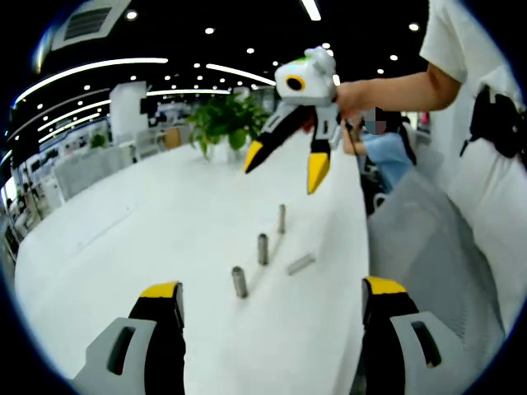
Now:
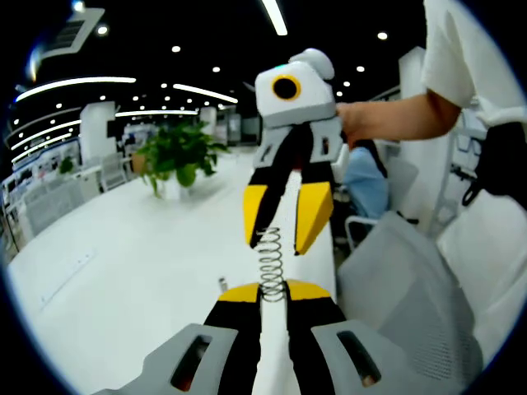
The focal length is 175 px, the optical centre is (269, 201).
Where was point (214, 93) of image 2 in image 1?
[248, 73]
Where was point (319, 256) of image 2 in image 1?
[354, 208]
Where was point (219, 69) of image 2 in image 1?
[253, 50]
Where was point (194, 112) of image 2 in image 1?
[227, 91]
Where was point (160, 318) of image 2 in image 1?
[218, 244]
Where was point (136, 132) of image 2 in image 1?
[167, 110]
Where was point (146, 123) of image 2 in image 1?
[177, 102]
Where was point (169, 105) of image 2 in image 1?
[201, 85]
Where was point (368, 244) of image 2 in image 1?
[391, 197]
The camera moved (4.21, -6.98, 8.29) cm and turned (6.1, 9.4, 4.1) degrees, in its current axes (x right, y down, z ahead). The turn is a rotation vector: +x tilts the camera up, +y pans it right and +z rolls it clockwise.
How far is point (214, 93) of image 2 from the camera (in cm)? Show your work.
In image 1: (248, 73)
Lens distortion: too large to triangulate
Depth by eye ≈ 472.0 cm
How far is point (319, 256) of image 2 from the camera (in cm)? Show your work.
In image 1: (354, 208)
Lens distortion: too large to triangulate
Depth by eye ≈ 36.0 cm
